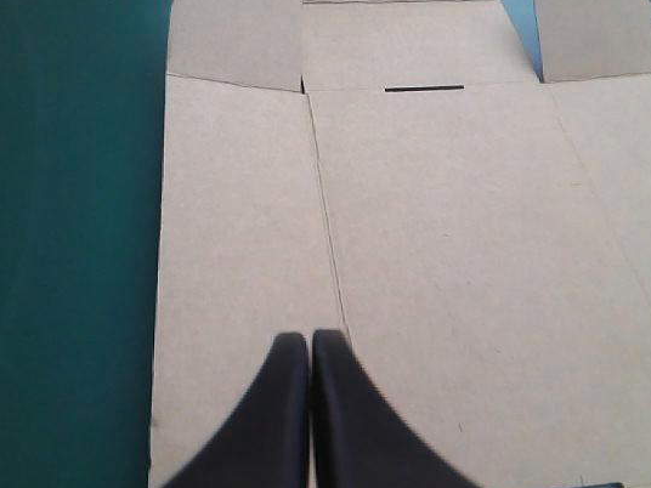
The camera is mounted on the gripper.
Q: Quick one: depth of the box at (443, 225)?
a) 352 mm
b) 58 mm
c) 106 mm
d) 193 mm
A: a
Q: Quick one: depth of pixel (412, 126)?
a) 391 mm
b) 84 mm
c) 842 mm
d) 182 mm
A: a
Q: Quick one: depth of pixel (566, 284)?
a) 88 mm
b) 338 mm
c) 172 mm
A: b
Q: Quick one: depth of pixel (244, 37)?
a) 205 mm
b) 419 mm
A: b
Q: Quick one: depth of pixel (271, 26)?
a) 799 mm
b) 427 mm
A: b
